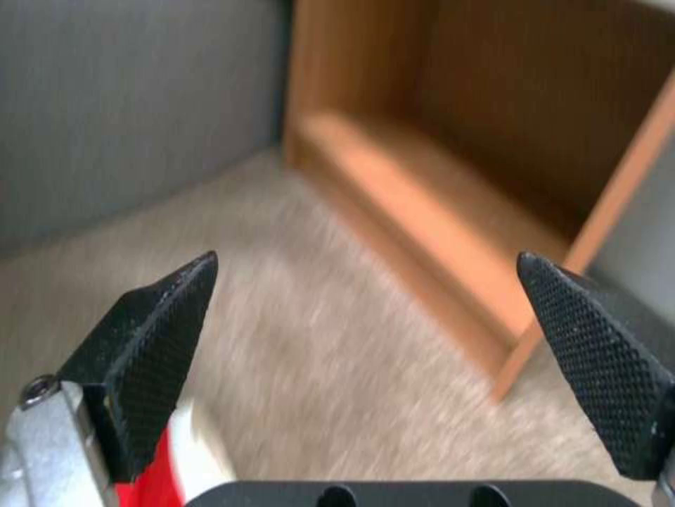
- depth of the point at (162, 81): 36.7 cm
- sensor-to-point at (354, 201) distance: 44.5 cm
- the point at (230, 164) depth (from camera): 48.8 cm
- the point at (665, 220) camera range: 43.0 cm
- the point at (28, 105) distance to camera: 29.8 cm
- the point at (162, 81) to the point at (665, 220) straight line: 62.1 cm
